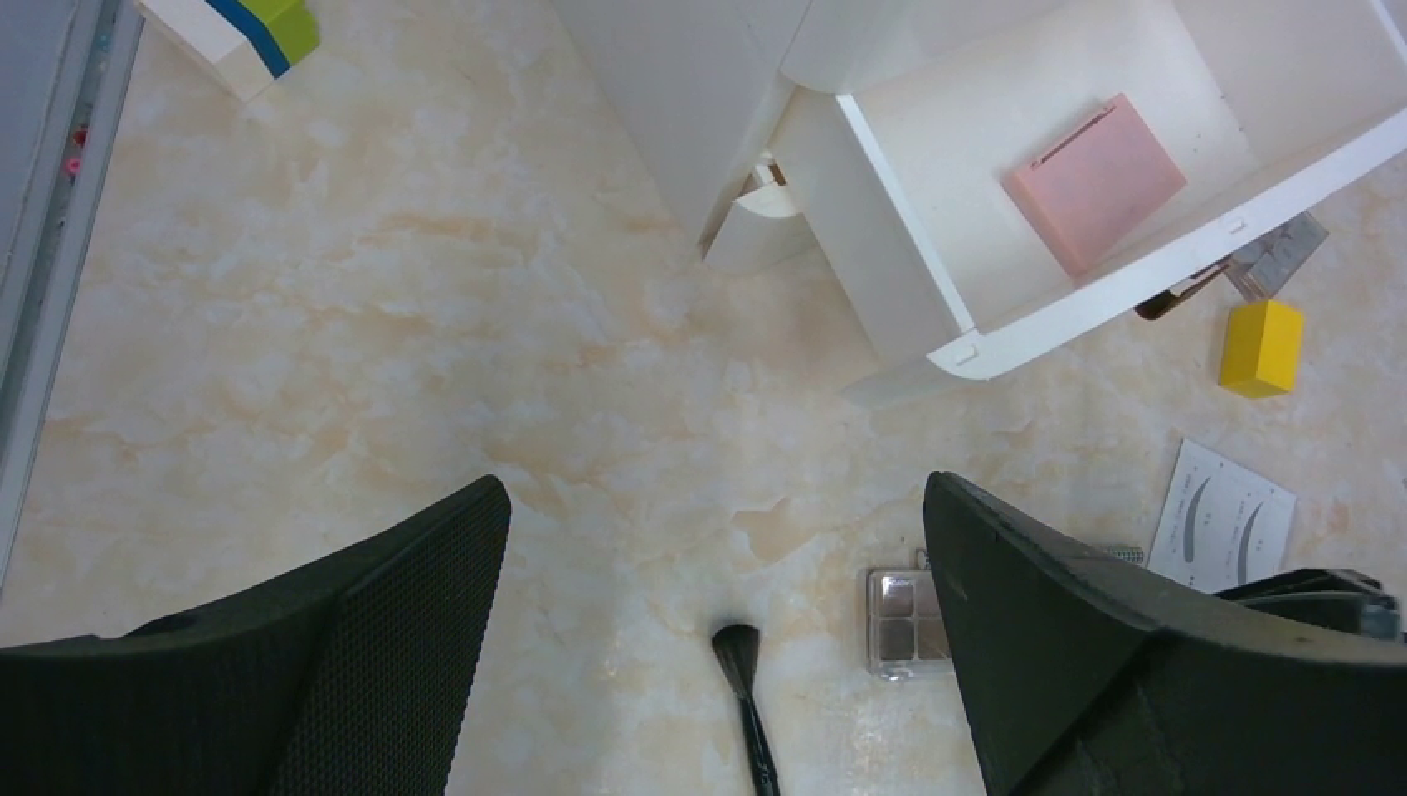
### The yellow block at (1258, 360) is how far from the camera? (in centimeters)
40.1

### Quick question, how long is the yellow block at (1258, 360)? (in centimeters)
5.5

